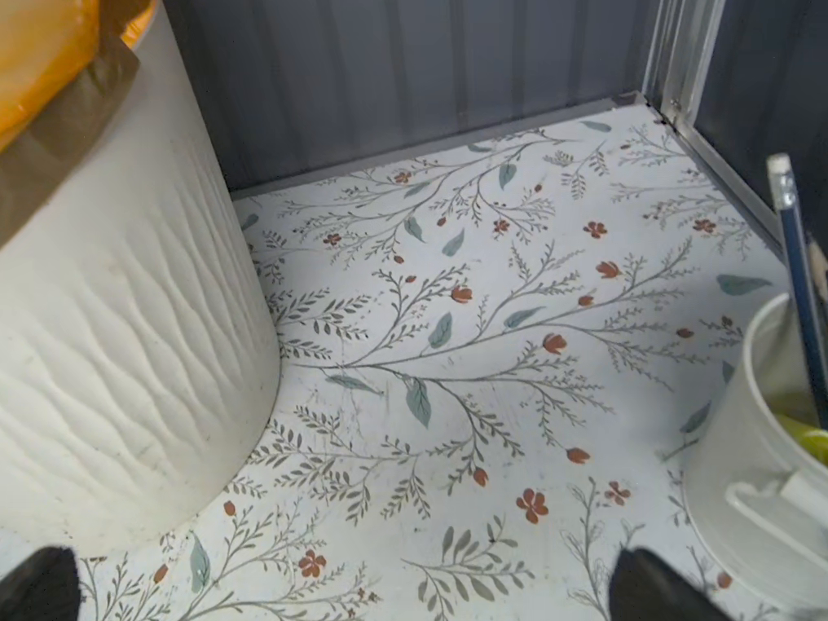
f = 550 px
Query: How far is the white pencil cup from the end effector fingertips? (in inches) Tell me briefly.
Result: About 8.4 inches straight-line.
